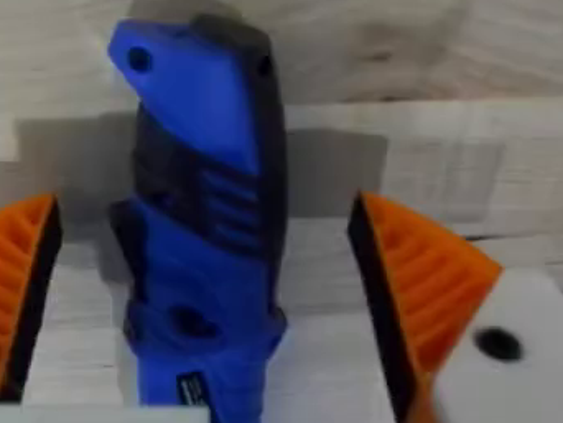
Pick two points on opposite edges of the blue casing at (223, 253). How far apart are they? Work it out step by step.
Physical size ≈ 4.8 cm
Edges: (126, 255), (281, 252)
Apparent size = √((281 - 126)² + (255 - 252)²) = 155 px
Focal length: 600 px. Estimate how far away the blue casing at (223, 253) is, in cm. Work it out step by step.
Depth = focal length · physical size / apparent size = 600 · 4.8 / 155 = 18.6 cm
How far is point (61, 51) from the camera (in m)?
0.182
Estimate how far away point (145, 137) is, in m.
0.168
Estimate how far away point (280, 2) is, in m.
0.181
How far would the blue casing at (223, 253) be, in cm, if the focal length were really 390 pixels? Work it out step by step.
Depth = focal length · physical size / apparent size = 390 · 4.8 / 155 = 12.1 cm
